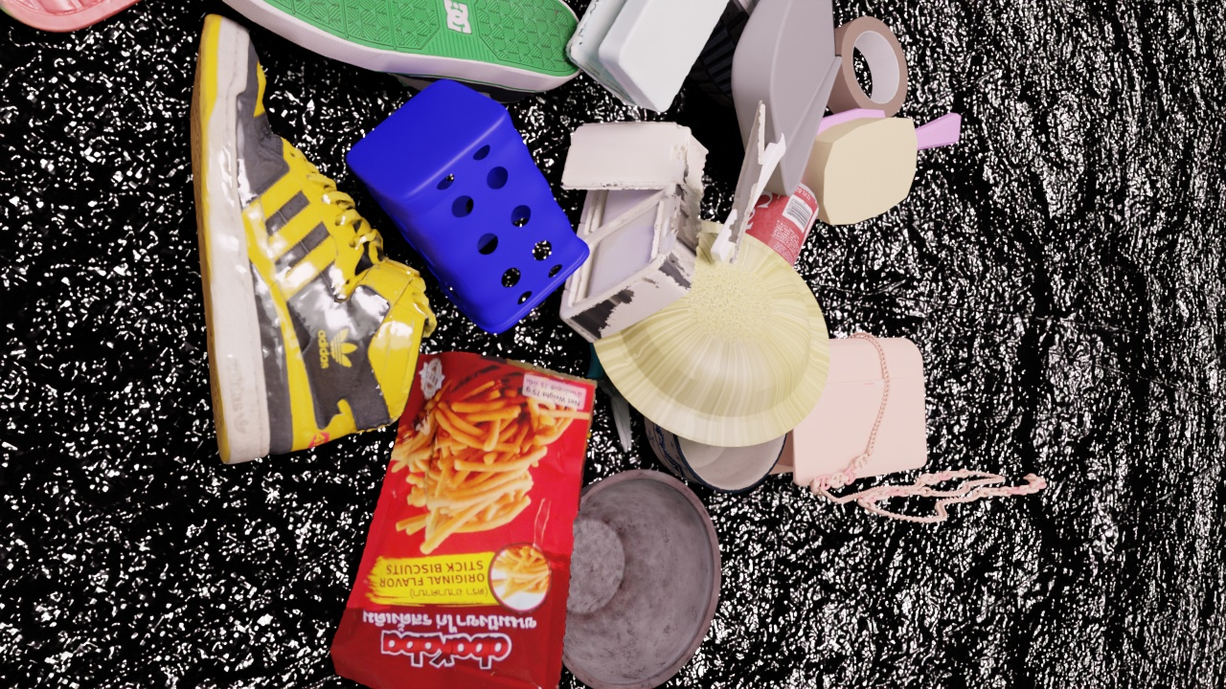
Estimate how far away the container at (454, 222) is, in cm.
51.9
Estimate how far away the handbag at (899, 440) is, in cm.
70.0
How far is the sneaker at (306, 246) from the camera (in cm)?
49.1
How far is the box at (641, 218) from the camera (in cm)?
55.5
